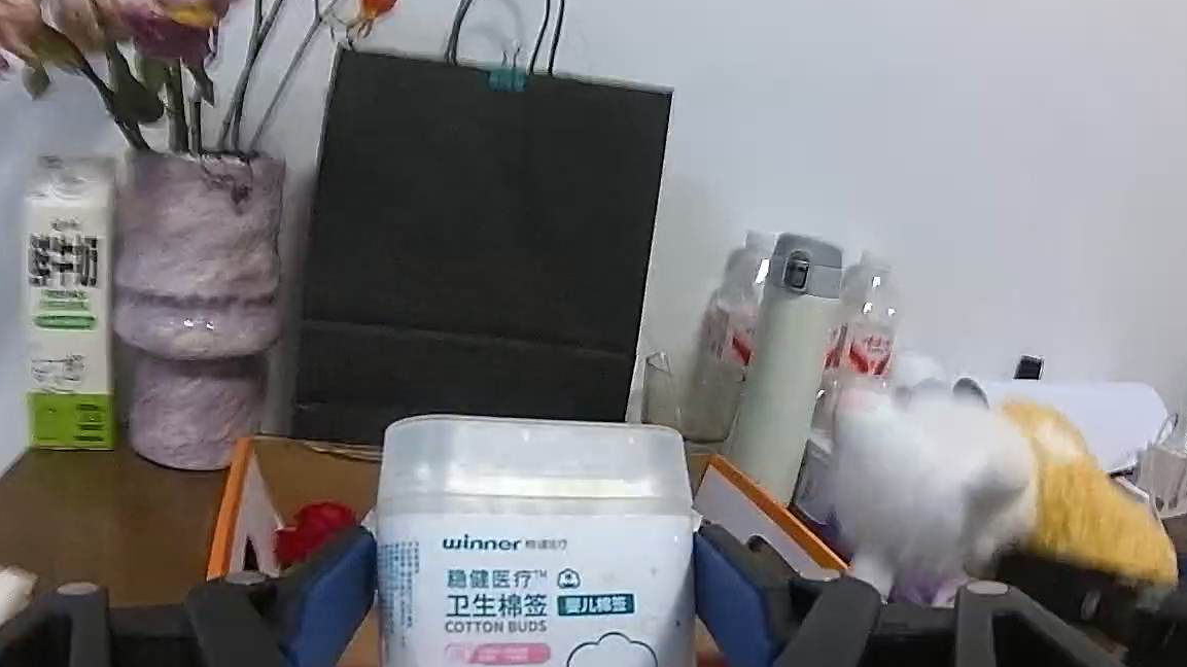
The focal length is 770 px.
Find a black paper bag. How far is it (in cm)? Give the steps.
Position in the image: (482, 251)
Edge pixels: (314, 180), (654, 226)
Size in the image = sqrt((654 - 314)**2 + (226 - 180)**2) = 343 px
Real size ~ 24.2 cm
Depth = focal length * real size / size in the image = 770 * 24.2 / 343 = 54.3 cm
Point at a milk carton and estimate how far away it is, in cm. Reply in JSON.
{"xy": [70, 303], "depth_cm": 49.8}
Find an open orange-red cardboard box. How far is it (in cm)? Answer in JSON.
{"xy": [240, 498], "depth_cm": 38.8}
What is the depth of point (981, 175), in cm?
70.7
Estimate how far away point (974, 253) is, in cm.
73.0
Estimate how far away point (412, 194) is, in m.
0.522
